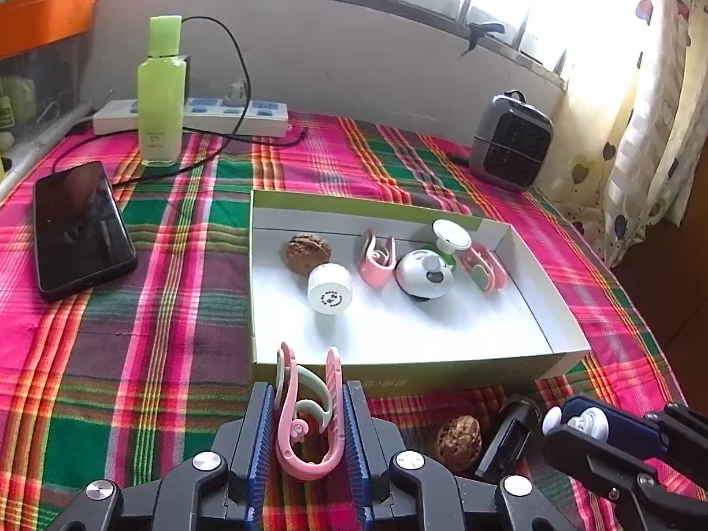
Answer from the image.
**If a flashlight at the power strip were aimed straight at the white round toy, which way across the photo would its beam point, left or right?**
Right

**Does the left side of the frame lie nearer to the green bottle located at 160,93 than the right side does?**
Yes

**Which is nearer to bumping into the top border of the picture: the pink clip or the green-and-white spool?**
The green-and-white spool

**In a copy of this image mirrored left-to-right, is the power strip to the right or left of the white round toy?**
Right

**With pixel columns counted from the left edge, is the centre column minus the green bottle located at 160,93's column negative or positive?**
Positive

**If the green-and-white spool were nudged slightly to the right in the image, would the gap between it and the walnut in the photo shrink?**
No

